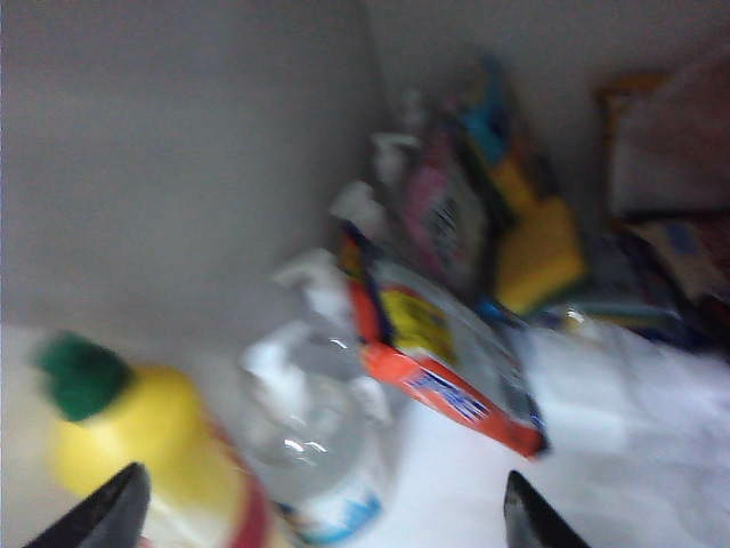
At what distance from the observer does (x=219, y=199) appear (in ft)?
1.063

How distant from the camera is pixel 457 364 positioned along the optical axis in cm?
32.7

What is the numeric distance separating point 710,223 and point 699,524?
0.273 meters

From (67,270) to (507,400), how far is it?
0.918 feet

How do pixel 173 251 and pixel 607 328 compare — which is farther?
pixel 607 328

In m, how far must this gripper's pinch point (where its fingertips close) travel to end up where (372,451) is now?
0.271

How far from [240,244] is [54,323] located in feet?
0.443

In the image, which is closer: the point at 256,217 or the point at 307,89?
the point at 256,217

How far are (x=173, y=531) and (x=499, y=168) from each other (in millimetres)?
401

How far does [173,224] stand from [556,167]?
44.3 cm

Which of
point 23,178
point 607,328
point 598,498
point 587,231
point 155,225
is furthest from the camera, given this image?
point 587,231

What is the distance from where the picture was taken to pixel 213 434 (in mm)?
233

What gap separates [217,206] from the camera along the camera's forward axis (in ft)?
1.054

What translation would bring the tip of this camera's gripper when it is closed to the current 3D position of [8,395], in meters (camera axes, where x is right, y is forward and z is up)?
(-0.131, 0.104, -0.010)

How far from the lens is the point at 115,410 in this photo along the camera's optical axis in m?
0.198

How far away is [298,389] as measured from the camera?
12.06 inches

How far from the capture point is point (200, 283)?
30.4cm

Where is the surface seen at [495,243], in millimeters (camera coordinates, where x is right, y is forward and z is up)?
(125, 522, 29)

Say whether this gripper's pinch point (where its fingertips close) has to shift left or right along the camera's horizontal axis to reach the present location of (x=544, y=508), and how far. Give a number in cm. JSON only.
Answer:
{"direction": "right", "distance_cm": 3.8}

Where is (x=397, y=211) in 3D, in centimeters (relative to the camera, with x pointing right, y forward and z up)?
(2.2, 43.8, 5.1)

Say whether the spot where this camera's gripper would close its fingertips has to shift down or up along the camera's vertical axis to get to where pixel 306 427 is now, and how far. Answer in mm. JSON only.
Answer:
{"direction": "down", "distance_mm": 56}

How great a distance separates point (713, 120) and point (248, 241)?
1.361 feet

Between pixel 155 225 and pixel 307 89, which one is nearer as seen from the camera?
pixel 155 225

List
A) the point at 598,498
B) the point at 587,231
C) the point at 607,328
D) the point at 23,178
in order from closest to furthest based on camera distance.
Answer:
the point at 23,178 → the point at 598,498 → the point at 607,328 → the point at 587,231

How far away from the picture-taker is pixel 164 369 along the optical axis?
0.752ft

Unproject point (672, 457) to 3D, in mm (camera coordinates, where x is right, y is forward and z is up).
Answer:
(197, 340, -121)

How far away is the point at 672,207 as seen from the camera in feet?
1.648
